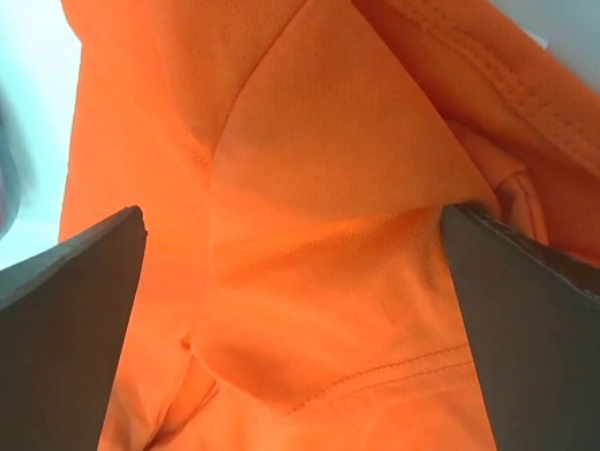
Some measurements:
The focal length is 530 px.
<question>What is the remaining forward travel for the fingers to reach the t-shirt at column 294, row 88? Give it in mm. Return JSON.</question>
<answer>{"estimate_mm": 22}</answer>
